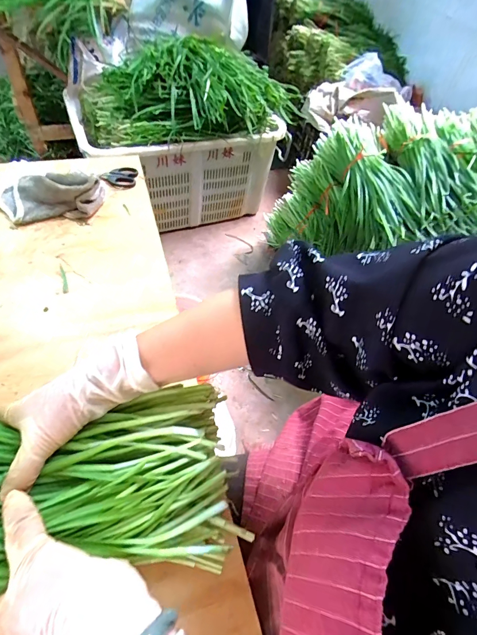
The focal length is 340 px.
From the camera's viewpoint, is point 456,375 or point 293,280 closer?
point 456,375

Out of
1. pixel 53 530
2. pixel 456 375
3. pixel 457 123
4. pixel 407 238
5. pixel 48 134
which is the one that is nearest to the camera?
pixel 456 375

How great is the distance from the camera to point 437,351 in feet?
0.643

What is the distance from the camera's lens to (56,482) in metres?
0.273

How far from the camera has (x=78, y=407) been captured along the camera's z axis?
27.1 centimetres

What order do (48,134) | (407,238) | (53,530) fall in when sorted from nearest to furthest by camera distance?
(53,530), (407,238), (48,134)

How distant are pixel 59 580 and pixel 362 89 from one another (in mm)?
1798

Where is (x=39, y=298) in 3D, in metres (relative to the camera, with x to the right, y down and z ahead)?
(-0.274, -0.027, 0.465)

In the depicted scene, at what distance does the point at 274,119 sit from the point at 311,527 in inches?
50.00

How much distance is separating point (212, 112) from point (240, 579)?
3.558ft

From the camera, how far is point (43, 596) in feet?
0.673

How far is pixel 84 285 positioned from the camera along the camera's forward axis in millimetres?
486

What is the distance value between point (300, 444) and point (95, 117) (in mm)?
1155

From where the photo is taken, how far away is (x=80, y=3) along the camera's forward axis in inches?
38.78

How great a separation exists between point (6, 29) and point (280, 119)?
1.002m

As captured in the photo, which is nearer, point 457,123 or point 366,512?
point 366,512

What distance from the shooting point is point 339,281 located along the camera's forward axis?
0.744ft

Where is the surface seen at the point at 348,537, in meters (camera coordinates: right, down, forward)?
(0.057, 0.114, 0.175)

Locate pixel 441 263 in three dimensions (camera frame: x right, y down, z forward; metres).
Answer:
(0.117, -0.031, 0.195)

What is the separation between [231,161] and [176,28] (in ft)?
1.827

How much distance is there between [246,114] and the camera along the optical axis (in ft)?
3.303

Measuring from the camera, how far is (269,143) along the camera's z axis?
1203 mm

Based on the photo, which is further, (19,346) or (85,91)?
(85,91)
